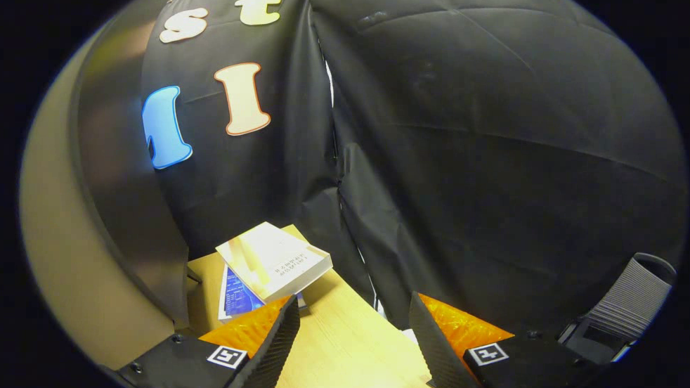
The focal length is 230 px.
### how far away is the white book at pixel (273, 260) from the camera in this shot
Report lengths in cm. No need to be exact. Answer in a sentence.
The white book at pixel (273, 260) has a depth from the camera of 41cm.

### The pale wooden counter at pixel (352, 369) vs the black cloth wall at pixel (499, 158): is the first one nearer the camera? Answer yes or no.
yes

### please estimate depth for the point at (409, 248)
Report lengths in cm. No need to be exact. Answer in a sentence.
The camera sees the point at (409, 248) at a depth of 69cm.

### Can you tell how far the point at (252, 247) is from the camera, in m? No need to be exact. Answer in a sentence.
The range from the camera to the point at (252, 247) is 0.46m.

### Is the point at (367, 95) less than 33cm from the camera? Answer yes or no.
no

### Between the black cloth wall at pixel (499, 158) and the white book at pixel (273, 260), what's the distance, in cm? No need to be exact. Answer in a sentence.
Going straight from the black cloth wall at pixel (499, 158) to the white book at pixel (273, 260) covers 52cm.

